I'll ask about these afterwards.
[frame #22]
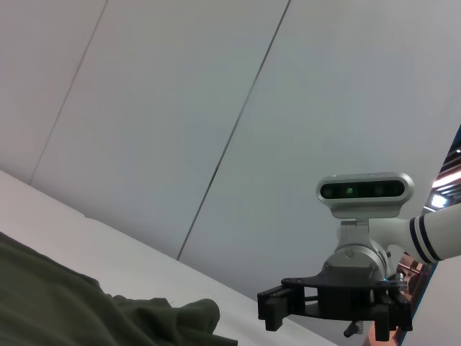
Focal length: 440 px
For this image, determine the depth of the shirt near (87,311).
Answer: The depth is 436 millimetres.
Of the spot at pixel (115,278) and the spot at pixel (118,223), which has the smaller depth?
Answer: The nearer one is the spot at pixel (115,278).
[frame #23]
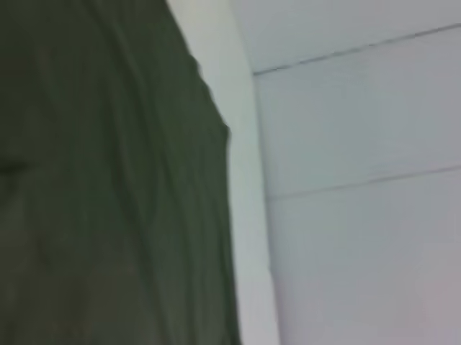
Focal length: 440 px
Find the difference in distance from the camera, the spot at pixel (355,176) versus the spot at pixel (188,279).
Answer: About 563 millimetres further away.
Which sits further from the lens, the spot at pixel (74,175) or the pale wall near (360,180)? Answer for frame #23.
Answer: That would be the pale wall near (360,180).
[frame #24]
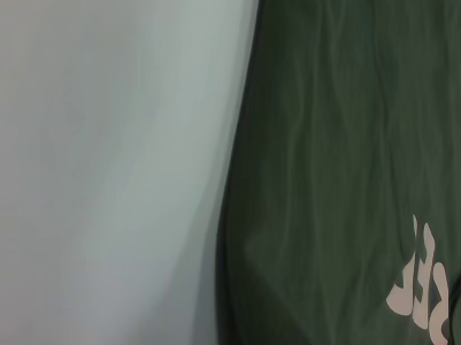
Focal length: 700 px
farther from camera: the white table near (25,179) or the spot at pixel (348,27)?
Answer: The spot at pixel (348,27) is further away.
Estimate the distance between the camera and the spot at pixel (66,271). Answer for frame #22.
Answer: Roughly 527 millimetres.
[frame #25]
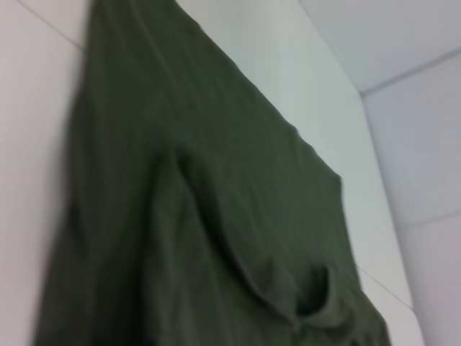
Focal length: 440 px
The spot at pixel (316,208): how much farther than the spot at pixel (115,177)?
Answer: Around 309 millimetres deeper.
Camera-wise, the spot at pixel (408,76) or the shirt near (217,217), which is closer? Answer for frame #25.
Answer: The shirt near (217,217) is the nearer one.
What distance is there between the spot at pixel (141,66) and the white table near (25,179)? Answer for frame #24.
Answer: My estimate is 45 millimetres.
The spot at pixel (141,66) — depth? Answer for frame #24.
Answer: Maybe 164 millimetres.
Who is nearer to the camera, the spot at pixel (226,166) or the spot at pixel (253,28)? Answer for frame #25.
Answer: That would be the spot at pixel (226,166).
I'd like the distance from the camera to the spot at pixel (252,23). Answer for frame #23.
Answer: Roughly 1083 millimetres.
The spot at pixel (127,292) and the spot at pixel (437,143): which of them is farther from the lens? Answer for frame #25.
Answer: The spot at pixel (437,143), I'd say.
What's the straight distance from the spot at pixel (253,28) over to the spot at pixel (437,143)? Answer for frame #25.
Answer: Best guess: 585 millimetres.
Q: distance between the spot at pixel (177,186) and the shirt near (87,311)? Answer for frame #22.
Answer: About 485 millimetres.
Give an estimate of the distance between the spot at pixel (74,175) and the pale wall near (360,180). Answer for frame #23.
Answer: My estimate is 821 millimetres.
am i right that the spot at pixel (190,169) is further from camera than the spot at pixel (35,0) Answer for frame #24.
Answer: yes
